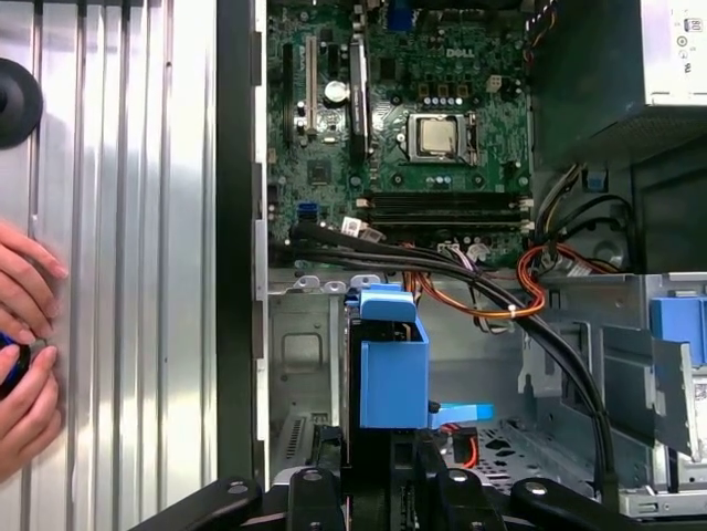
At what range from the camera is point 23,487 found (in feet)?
1.27

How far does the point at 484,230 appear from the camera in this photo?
0.39m

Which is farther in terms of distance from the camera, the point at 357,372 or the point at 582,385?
the point at 582,385

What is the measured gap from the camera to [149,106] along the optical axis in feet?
1.34

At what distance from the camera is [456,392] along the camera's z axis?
16.17 inches

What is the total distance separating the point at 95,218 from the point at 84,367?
5.40 inches

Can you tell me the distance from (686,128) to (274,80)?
0.33 m

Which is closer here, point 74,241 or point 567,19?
point 567,19

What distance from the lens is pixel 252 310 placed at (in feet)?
0.77

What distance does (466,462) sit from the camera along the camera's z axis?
0.829 feet

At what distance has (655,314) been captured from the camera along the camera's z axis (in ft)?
0.83

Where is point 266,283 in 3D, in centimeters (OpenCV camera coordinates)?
(-4.8, 0.7, 24.2)

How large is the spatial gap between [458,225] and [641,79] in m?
0.16

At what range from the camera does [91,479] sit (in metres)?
0.39

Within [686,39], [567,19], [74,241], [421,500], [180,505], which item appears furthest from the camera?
[74,241]

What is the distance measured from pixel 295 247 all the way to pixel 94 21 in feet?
0.98

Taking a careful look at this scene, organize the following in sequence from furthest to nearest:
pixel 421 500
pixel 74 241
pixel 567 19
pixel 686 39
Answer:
pixel 74 241 > pixel 567 19 > pixel 686 39 > pixel 421 500

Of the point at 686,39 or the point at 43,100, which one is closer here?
the point at 686,39

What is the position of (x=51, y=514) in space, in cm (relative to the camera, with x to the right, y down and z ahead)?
(-27.2, 21.9, 38.9)

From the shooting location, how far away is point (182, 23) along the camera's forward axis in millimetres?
413

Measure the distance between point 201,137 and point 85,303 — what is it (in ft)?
0.61

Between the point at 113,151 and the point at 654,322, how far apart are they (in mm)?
452

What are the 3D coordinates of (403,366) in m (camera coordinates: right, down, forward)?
(0.014, 0.027, 0.124)
